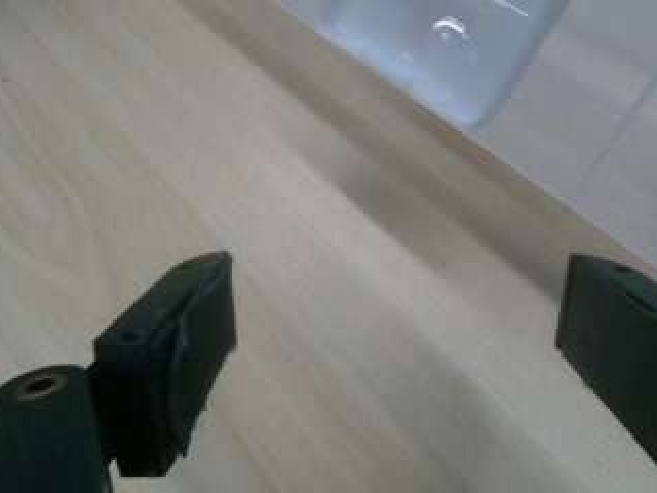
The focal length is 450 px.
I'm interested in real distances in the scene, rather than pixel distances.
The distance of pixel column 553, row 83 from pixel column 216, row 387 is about 18.9 cm.
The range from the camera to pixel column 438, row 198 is 17.4 cm.
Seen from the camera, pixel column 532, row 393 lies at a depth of 13.9 cm.
